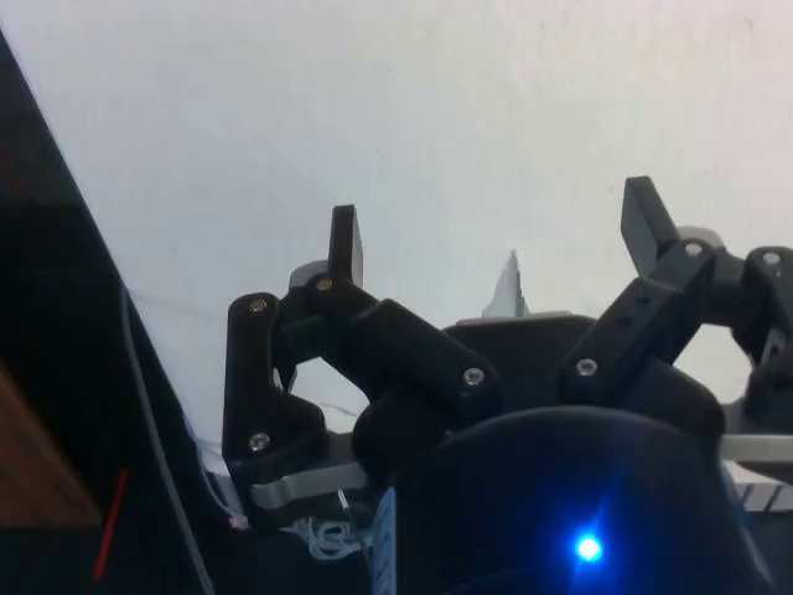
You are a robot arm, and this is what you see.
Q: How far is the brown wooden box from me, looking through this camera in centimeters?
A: roughly 166.3cm
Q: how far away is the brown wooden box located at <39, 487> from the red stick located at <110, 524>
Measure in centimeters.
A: roughly 19.1cm
